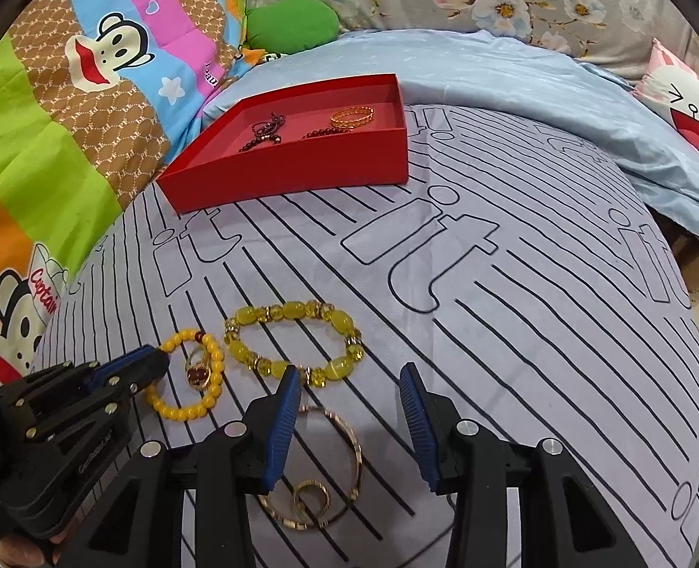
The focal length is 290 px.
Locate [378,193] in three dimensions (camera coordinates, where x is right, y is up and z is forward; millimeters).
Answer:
(23, 73, 229)

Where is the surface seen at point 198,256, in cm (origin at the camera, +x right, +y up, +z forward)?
(-12.5, 2.4, 22.0)

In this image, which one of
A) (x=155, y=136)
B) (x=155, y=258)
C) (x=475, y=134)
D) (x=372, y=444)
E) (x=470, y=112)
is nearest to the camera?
(x=372, y=444)

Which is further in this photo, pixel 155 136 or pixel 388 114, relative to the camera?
pixel 155 136

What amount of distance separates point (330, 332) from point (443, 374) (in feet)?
0.215

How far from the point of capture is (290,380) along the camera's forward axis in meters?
0.107

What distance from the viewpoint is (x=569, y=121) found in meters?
0.282

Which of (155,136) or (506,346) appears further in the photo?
(155,136)

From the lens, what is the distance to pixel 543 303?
147mm

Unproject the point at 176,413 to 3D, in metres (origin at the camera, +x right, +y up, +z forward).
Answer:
(-0.102, -0.075, 0.138)

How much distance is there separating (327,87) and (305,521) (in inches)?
18.82

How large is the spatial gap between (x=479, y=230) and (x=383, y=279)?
0.079 m

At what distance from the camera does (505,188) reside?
21.6 cm

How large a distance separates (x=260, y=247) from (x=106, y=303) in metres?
0.176

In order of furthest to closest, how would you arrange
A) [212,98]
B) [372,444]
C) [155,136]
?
[212,98] → [155,136] → [372,444]

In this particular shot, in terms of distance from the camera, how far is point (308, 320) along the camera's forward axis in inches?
6.65

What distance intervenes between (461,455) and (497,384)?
0.073m

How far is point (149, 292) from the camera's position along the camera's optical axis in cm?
20.8

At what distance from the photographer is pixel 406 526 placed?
9.4cm

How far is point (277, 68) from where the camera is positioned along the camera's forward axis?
558 mm

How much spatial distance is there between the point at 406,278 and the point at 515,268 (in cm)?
7.2

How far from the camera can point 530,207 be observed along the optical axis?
19.7 centimetres
